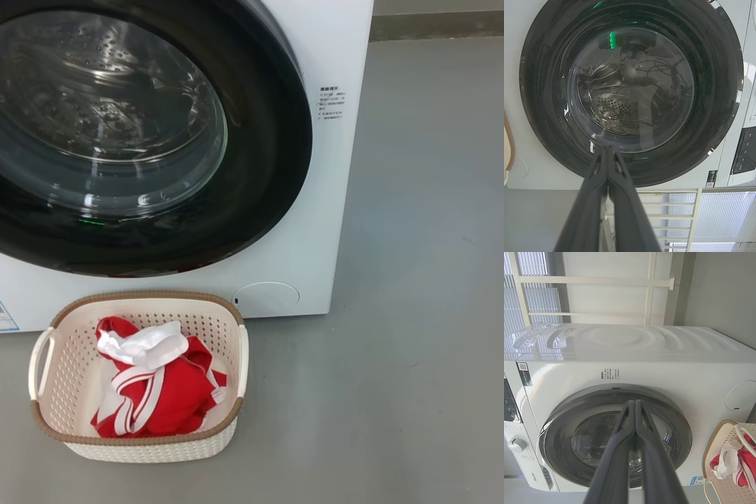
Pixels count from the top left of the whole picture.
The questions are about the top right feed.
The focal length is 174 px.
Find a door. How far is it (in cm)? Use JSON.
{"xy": [545, 84], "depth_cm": 36.6}
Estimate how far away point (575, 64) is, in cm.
38.0
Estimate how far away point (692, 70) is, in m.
0.354
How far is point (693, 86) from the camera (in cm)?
36.7
